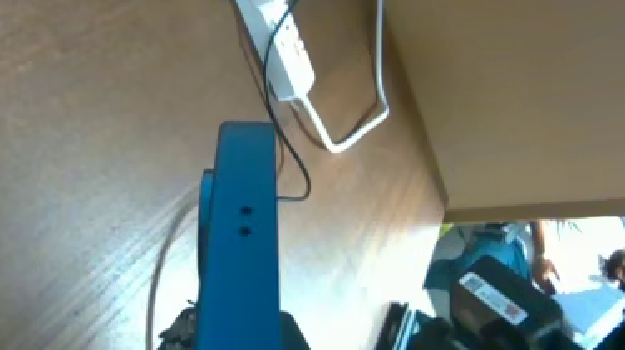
Query: From the viewpoint of this shot, is pixel [132, 29] under 70 cm away? Answer yes or no.
Result: Yes
Query: From the viewpoint of this shot, is pixel [19, 35] under 10 cm away? Answer yes or no.
Result: No
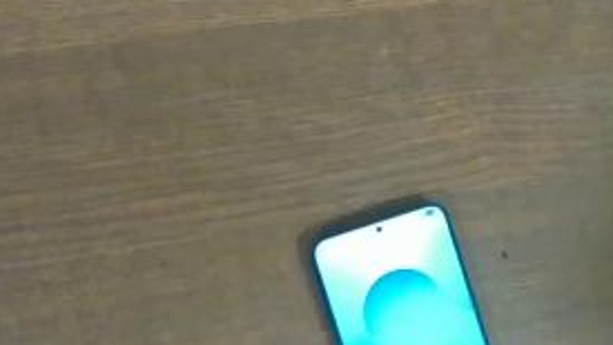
Query: From the viewpoint of this shot, is pixel [527, 92] under 30 cm away? Answer yes or no.
Result: No
Query: From the viewpoint of this shot, is pixel [413, 21] under 79 cm away? Answer yes or no.
Result: Yes
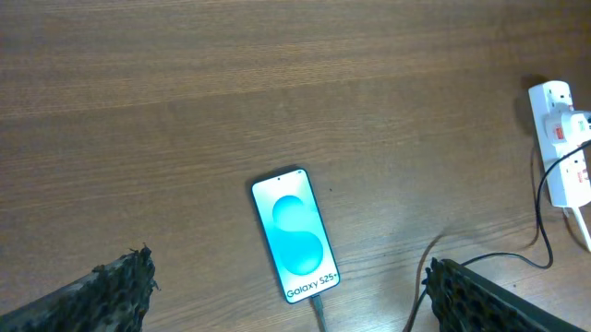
Query: From the viewpoint of this shot, is pixel [206, 290] under 50 cm away? Answer yes or no.
Result: Yes
Query: From the viewpoint of this shot, is pixel [549, 147] under 30 cm away? Answer yes or no.
Result: No
